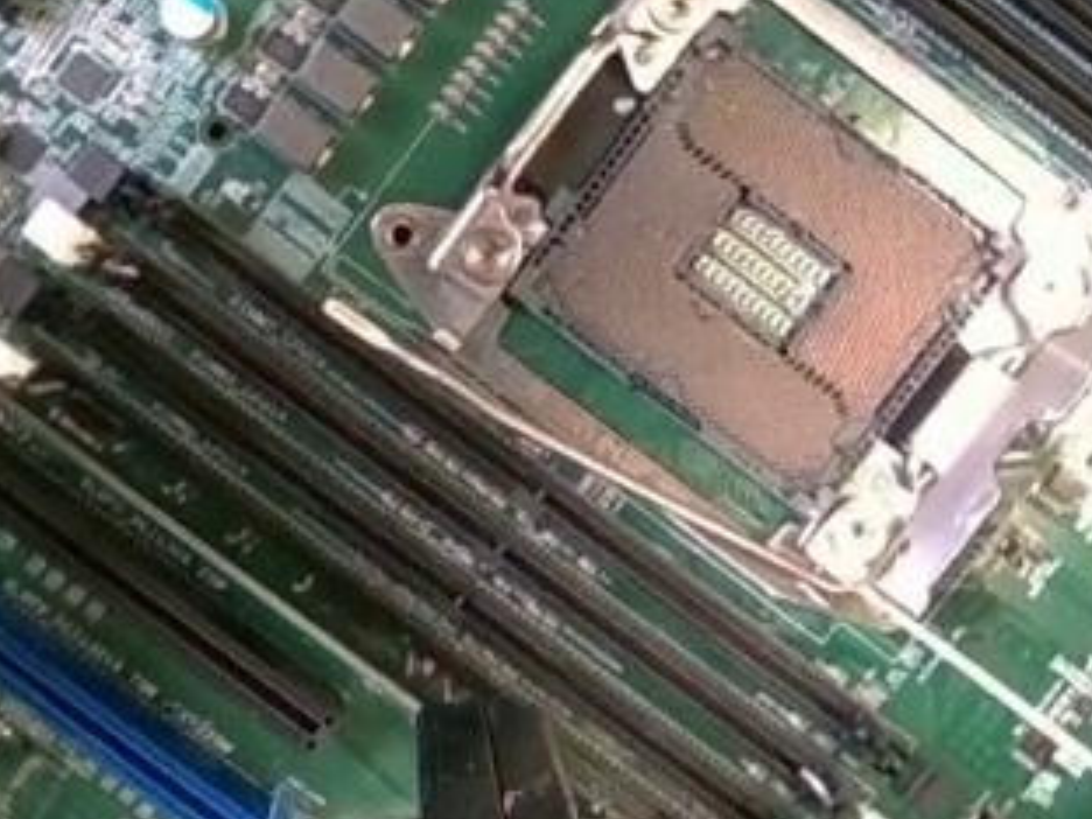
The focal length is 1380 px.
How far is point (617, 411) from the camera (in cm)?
21.2
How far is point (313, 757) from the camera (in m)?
0.218
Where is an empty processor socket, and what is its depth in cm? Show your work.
Location: (771, 257)
Edge pixels: (614, 158), (915, 387)
Span in the image = √((915 - 614)² + (387 - 158)²) = 378 px
True span ≈ 5.7 cm
Distance = focal length · true span / span in the image = 1380 · 5.7 / 378 = 20.8 cm
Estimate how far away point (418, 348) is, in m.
0.214
